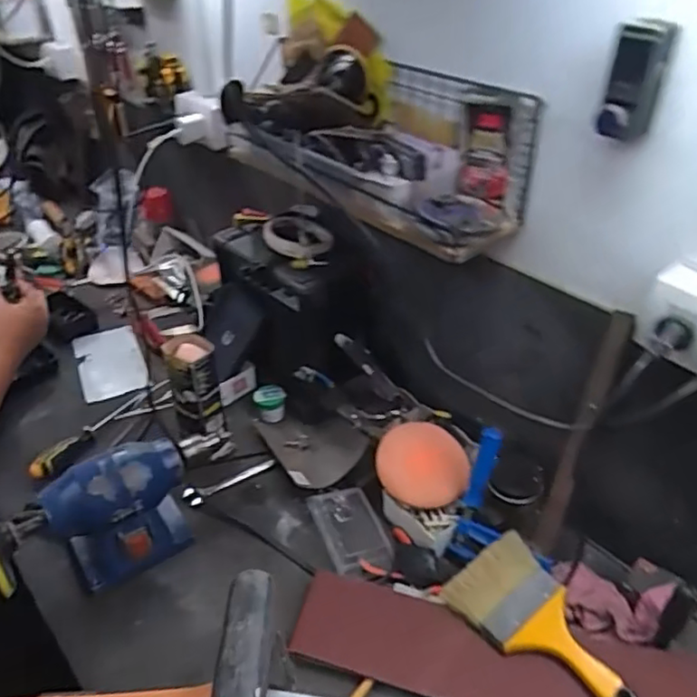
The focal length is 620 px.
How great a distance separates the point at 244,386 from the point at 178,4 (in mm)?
727

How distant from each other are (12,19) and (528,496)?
1.722 meters

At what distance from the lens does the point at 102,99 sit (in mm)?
1414

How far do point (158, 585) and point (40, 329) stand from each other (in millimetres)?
541

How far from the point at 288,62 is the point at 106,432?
632 mm

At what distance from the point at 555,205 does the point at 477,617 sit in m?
0.464

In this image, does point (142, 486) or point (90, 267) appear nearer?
point (142, 486)

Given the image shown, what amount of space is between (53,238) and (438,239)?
116.5 cm

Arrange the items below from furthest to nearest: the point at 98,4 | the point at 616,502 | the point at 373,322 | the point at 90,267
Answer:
the point at 90,267 → the point at 98,4 → the point at 373,322 → the point at 616,502

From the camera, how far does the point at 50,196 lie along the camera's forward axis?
1558 mm

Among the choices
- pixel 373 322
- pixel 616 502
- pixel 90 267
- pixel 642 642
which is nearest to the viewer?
pixel 642 642

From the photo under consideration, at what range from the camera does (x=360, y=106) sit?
0.821 meters

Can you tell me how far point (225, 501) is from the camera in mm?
895

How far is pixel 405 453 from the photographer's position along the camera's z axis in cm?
84.2

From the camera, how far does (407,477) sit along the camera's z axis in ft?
2.746

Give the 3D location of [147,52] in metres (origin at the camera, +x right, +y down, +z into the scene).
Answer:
(-0.385, -0.569, 1.185)

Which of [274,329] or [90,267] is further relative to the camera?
[90,267]

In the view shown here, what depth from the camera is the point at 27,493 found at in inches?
35.75

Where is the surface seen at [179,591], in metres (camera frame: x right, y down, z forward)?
(-0.212, 0.305, 0.774)

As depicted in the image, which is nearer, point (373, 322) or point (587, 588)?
point (587, 588)

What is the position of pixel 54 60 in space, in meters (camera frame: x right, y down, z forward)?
(-0.748, -0.734, 1.571)

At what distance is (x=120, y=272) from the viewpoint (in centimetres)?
139.2

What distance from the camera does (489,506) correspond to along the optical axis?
2.627 feet
